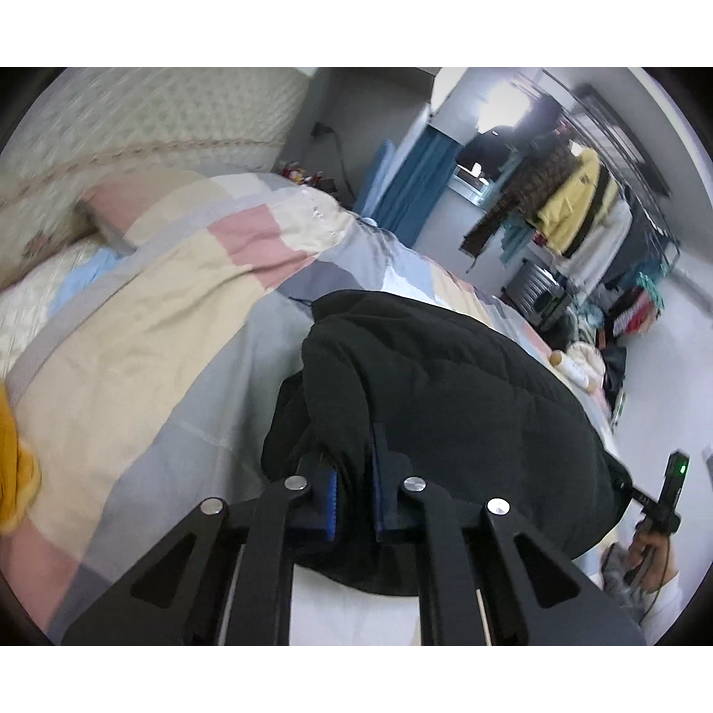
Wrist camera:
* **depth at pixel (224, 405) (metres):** 0.24
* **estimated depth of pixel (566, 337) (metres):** 1.70
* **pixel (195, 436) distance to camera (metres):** 0.21
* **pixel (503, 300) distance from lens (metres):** 2.20
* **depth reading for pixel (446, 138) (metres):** 1.46
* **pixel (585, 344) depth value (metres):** 1.59
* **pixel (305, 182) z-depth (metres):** 1.08
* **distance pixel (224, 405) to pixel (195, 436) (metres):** 0.04
